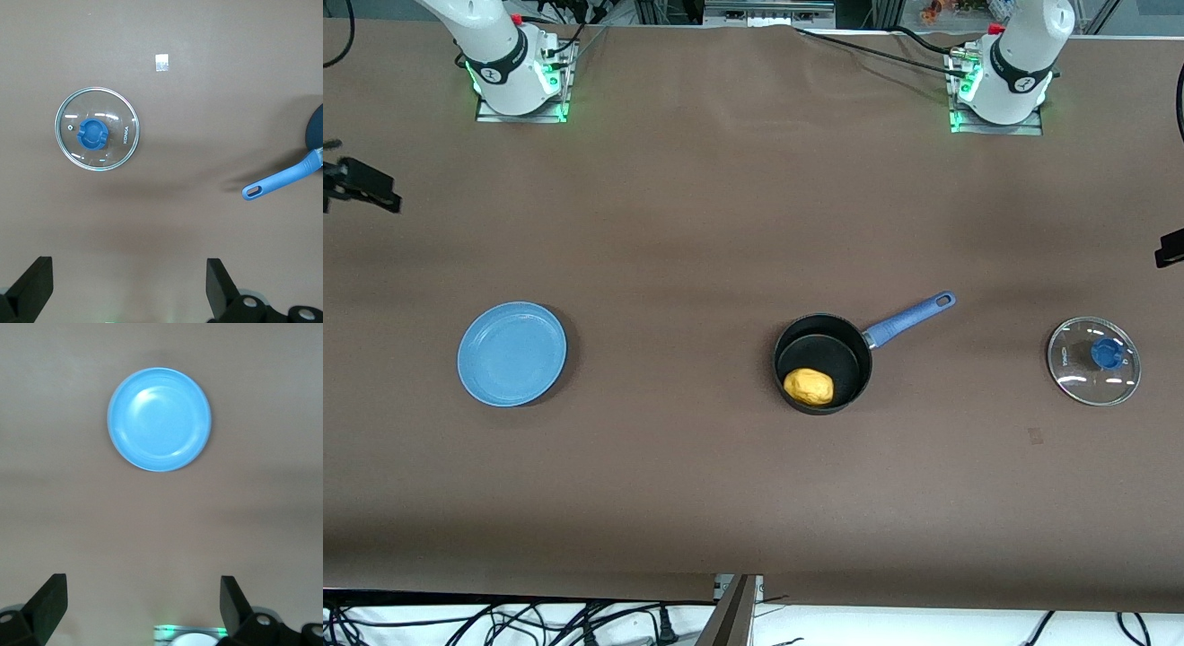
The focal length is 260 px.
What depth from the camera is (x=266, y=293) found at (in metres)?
0.651

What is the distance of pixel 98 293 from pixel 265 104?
58.0cm

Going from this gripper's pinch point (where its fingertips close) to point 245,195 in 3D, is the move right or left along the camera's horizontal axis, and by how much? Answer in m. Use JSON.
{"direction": "right", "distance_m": 0.174}

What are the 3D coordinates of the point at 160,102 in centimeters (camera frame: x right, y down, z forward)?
(-0.3, -11.8, 52.5)

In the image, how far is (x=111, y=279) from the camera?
62.2 centimetres

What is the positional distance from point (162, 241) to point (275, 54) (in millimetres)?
457

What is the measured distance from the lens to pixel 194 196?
57.9 centimetres

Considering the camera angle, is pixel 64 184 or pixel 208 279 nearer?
pixel 208 279

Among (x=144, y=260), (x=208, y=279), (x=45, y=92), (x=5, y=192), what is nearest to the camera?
(x=208, y=279)

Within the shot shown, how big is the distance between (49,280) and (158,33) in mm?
471

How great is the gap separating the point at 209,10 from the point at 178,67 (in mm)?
114

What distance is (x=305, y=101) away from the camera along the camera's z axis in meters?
0.540

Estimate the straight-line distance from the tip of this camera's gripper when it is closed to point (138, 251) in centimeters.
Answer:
46.9

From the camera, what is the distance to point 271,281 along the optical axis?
2.111 feet

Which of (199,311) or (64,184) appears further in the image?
(199,311)

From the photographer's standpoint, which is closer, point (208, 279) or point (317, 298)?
point (208, 279)

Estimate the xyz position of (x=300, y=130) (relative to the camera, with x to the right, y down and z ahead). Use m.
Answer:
(0.287, -0.063, 0.554)

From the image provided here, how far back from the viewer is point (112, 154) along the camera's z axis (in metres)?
0.540

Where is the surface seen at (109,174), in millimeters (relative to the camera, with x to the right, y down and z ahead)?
(-113, 28, 557)

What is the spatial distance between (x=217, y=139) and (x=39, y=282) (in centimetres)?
47.1

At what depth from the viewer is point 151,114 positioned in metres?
0.530

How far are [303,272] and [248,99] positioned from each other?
1.441 feet

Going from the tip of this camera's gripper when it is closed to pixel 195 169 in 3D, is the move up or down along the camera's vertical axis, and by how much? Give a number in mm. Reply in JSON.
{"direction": "up", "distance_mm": 46}

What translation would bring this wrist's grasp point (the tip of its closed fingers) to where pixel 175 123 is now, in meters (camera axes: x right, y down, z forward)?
(0.048, -0.140, 0.374)

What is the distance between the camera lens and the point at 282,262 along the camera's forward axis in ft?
2.072

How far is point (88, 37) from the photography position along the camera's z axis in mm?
487

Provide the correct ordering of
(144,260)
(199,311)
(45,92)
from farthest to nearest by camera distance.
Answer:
(199,311) → (144,260) → (45,92)
